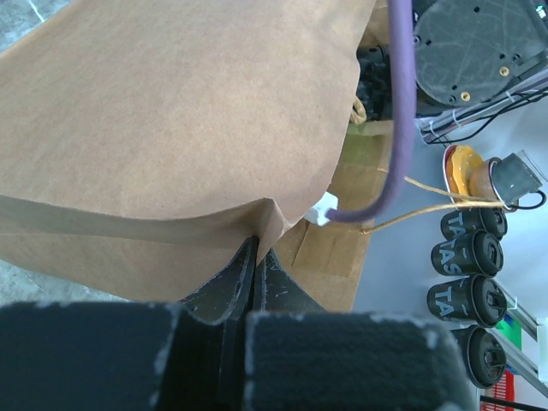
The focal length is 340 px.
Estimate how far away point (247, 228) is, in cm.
14.4
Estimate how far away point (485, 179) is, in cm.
72.7
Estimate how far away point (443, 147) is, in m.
0.81
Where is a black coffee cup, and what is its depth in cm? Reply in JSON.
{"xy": [474, 253], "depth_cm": 59.0}
